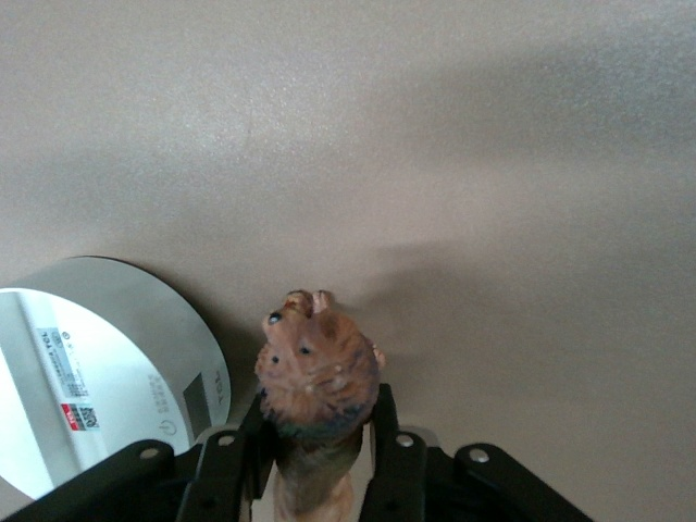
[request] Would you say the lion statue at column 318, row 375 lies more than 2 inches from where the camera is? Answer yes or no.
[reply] Yes.
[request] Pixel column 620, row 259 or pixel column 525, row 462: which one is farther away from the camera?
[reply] pixel column 525, row 462
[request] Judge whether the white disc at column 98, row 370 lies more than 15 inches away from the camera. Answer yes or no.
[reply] No.
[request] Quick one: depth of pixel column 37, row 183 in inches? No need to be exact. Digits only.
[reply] 7
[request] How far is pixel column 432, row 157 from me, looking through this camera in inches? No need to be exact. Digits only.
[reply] 6
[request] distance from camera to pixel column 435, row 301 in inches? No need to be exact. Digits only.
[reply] 7
